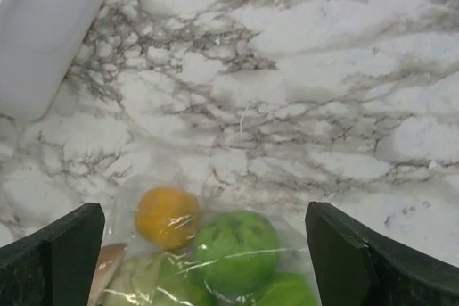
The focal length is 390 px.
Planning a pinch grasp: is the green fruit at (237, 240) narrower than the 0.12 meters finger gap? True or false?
true
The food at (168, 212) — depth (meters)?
0.346 meters
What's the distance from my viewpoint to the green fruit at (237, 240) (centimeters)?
32.0 centimeters
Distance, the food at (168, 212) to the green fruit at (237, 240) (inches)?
2.7 inches
